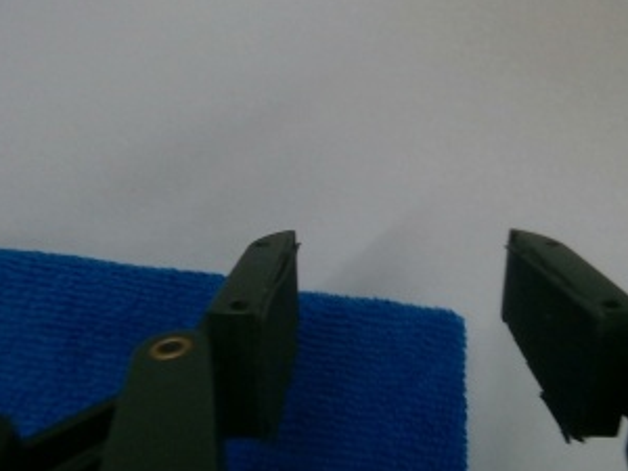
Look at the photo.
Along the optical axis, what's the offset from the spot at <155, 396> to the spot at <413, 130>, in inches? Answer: By about 4.6 inches.
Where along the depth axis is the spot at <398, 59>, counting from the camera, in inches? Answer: Approximately 7.7 inches.
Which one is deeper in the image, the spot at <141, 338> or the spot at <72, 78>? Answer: The spot at <72, 78> is the farther one.
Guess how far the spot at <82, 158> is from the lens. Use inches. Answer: Close to 6.7 inches.
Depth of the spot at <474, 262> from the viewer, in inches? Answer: It's about 5.9 inches away.
